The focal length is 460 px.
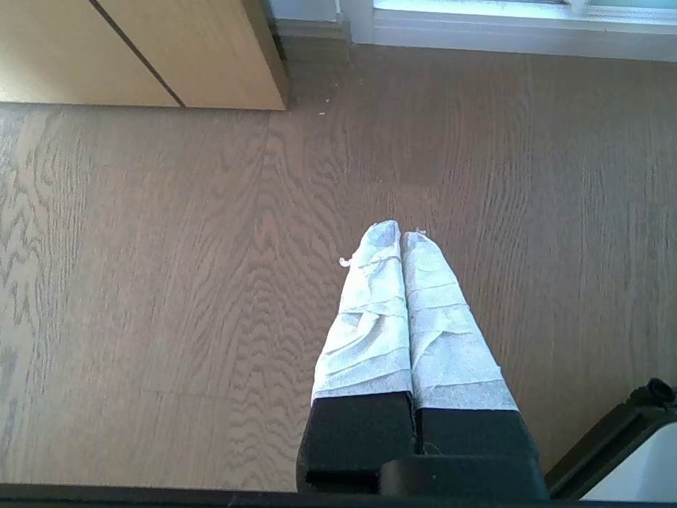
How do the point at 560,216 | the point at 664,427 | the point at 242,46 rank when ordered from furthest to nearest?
1. the point at 560,216
2. the point at 242,46
3. the point at 664,427

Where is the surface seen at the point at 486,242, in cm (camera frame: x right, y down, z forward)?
(21.0, -1.6, 64.7)

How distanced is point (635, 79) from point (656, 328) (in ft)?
1.208

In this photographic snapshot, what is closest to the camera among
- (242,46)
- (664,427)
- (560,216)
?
(664,427)

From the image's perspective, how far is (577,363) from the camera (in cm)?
60.7

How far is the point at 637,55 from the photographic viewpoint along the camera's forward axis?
0.673 metres

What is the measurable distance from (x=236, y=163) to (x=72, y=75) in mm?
238

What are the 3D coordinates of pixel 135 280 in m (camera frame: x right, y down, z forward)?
(-0.293, 0.038, 0.672)

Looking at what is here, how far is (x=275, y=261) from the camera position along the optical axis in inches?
26.10

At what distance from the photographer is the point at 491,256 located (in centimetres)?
64.3

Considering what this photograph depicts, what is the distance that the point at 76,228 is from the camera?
2.275ft

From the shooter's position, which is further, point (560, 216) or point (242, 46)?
point (560, 216)

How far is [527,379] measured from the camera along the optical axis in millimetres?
607

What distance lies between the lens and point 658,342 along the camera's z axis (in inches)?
23.79

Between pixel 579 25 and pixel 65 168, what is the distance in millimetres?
778

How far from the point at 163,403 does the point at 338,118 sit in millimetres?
478

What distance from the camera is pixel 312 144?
692mm

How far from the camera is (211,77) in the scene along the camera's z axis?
610mm

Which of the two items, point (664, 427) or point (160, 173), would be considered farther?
point (160, 173)

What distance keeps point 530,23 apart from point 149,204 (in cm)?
60.8

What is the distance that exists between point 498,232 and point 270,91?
0.372 m

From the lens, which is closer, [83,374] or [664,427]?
[664,427]

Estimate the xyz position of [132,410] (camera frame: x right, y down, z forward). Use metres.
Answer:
(-0.283, 0.216, 0.639)
